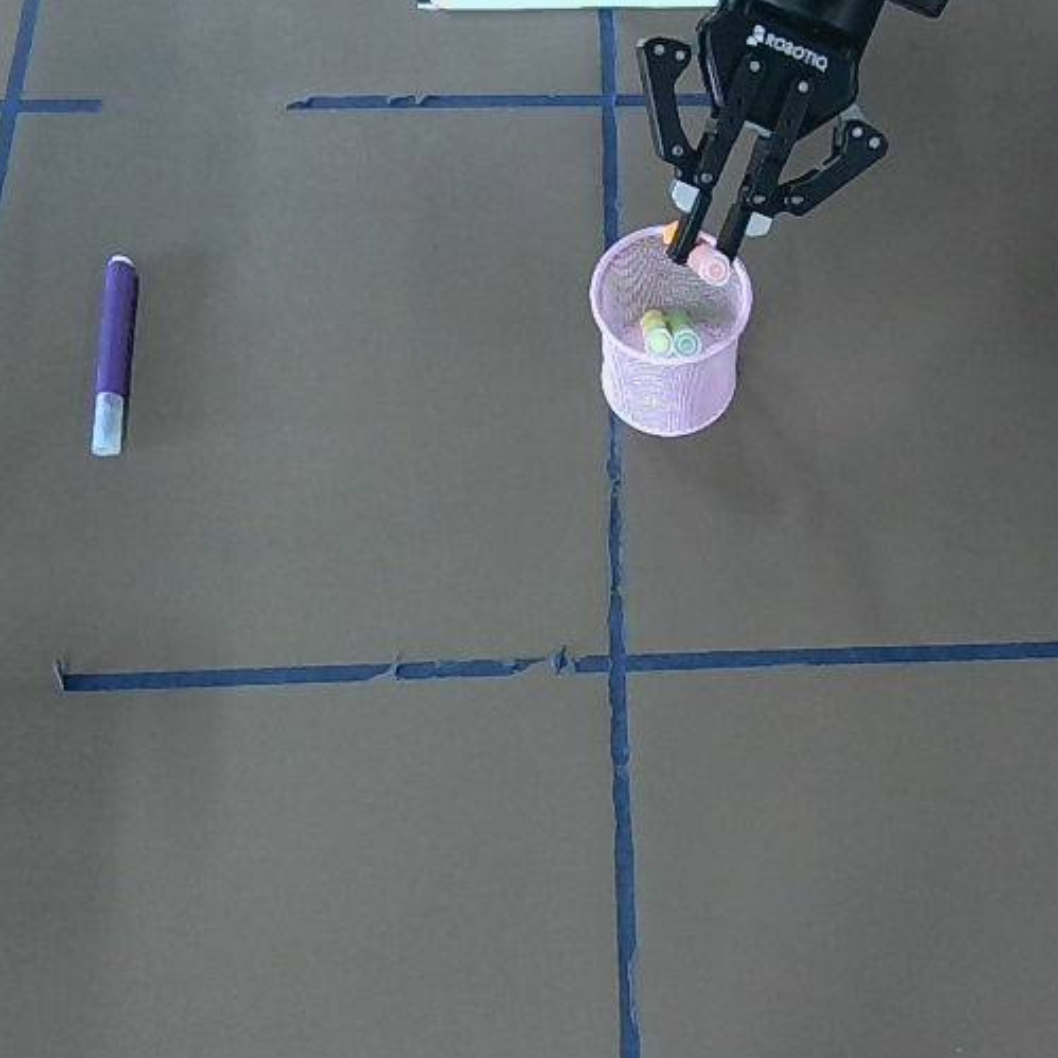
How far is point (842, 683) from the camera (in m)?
0.83
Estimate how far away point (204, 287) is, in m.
0.92
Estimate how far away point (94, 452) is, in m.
0.87
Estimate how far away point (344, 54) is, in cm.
100.6
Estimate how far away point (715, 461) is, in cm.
88.7
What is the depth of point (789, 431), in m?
0.90
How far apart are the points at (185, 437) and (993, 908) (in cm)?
54.2
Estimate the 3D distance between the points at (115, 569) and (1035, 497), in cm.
54.4
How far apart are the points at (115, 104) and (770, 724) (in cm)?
59.8
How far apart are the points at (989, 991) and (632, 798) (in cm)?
21.4
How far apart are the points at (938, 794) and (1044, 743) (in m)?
0.07
